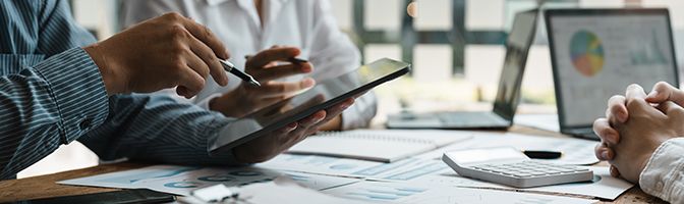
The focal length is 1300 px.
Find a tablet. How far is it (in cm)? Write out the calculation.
Pixel: (306, 103)
Endpoints: (209, 150), (404, 62)
Span in pixels = sqrt((404 - 209)^2 + (150 - 62)^2) = 214 px
Real span: about 24.5 cm
Distance from the camera = focal length * real span / span in pixels = 1300 * 24.5 / 214 = 148.8 cm
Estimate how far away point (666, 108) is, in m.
1.45
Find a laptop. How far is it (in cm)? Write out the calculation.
Pixel: (503, 91)
Endpoints: (388, 128), (537, 11)
Span in pixels = sqrt((537 - 388)^2 + (128 - 11)^2) = 189 px
Real span: about 29.5 cm
Distance from the camera = focal length * real span / span in pixels = 1300 * 29.5 / 189 = 202.9 cm
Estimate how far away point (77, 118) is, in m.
1.37
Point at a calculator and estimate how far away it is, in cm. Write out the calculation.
Pixel: (512, 167)
Endpoints: (442, 158), (592, 177)
Span in pixels = sqrt((592 - 442)^2 + (177 - 158)^2) = 151 px
Real span: about 16.6 cm
Distance from the camera = focal length * real span / span in pixels = 1300 * 16.6 / 151 = 142.9 cm
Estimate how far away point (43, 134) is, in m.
1.36
